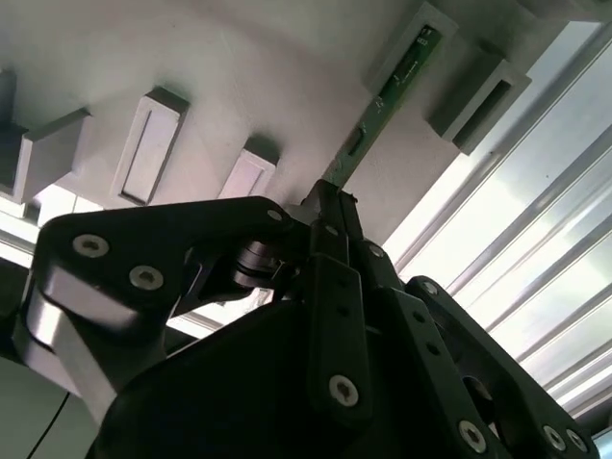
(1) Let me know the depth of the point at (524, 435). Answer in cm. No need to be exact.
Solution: About 8cm
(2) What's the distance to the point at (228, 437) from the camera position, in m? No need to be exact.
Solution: About 0.06m
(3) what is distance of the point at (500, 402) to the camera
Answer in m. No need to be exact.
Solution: About 0.09m
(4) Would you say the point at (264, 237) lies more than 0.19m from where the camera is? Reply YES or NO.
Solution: NO
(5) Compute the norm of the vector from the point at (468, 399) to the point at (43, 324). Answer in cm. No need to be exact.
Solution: About 9cm
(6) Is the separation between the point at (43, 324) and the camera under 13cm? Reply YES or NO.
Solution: YES
